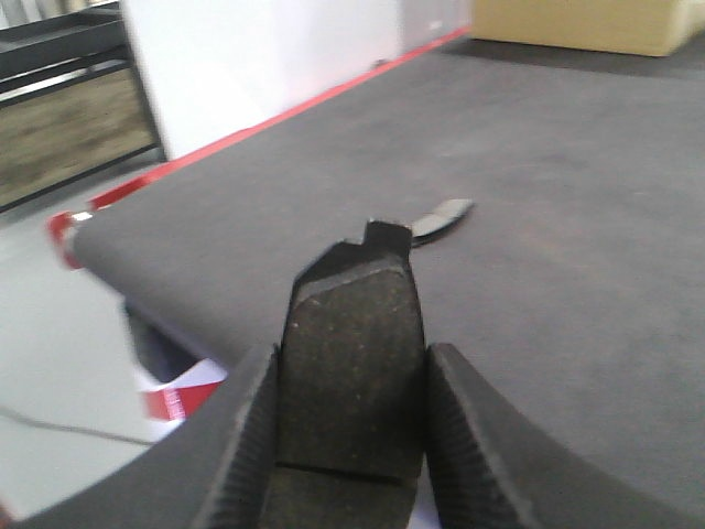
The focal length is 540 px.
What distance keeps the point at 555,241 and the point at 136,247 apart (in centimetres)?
53.9

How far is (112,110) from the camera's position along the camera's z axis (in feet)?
9.529

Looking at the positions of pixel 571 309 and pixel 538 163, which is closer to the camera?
pixel 571 309

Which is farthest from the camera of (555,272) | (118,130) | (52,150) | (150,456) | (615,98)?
(118,130)

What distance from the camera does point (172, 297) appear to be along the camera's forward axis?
0.653 metres

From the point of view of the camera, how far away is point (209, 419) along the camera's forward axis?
0.285 ft

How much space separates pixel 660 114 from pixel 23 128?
269.7 centimetres

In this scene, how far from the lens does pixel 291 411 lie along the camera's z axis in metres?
0.110

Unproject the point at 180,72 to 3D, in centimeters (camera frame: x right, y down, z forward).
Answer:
(-42.2, -43.3, 135.1)

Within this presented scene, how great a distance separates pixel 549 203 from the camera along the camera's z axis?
684 mm

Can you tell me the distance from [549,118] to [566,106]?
57 millimetres

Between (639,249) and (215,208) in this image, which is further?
(215,208)

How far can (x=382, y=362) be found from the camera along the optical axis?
11.3 cm

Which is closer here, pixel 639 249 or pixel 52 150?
pixel 639 249

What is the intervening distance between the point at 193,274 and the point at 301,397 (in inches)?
23.14

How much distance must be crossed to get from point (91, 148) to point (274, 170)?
7.815ft

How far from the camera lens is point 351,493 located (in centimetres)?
10.8

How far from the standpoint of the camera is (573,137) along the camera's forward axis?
833mm

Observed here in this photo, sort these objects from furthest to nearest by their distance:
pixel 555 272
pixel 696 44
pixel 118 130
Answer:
1. pixel 118 130
2. pixel 696 44
3. pixel 555 272

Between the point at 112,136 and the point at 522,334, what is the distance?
2.916m

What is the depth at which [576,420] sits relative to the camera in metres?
0.425

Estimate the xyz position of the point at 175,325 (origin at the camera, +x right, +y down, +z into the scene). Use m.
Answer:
(-0.205, 0.092, 0.639)

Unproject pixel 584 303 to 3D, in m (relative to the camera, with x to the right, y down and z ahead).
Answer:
(0.225, 0.054, 0.528)
